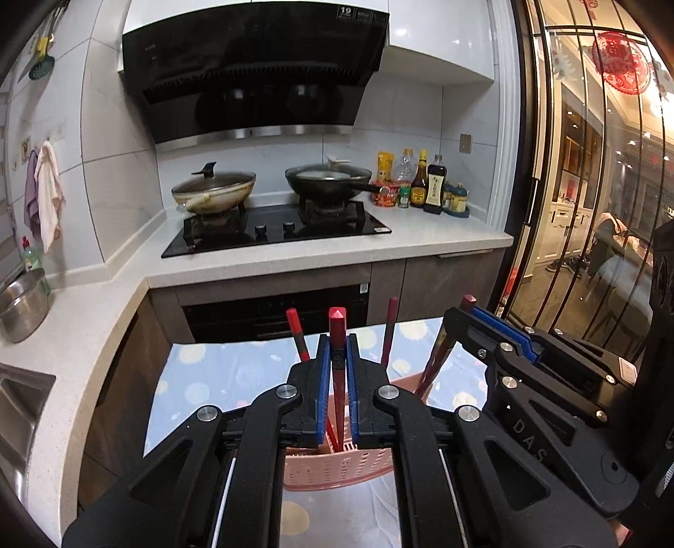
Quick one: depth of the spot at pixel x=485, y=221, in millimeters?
1017mm
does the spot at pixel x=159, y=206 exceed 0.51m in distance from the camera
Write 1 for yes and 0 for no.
1
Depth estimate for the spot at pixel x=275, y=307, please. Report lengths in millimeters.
759mm
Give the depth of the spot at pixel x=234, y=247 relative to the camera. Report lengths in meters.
0.736m
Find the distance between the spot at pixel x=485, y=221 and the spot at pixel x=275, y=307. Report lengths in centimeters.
95.2cm
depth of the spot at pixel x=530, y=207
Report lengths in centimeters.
84.2cm
